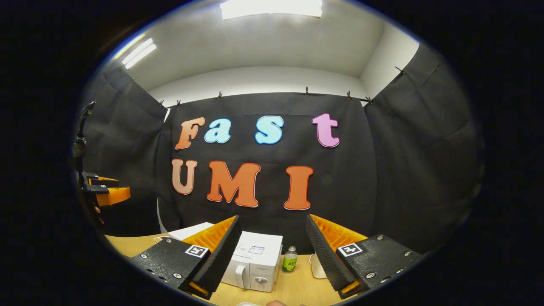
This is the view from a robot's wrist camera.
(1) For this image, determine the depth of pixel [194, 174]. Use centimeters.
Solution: Approximately 81.1 centimeters
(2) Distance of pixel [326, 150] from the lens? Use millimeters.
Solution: Approximately 778 millimeters
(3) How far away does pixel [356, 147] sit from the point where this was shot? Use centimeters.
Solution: Approximately 76.7 centimeters
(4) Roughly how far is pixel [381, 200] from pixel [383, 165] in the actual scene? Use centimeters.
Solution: Approximately 25.8 centimeters
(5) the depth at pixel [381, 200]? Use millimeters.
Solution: Approximately 594 millimeters
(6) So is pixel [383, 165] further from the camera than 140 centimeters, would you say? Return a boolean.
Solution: False
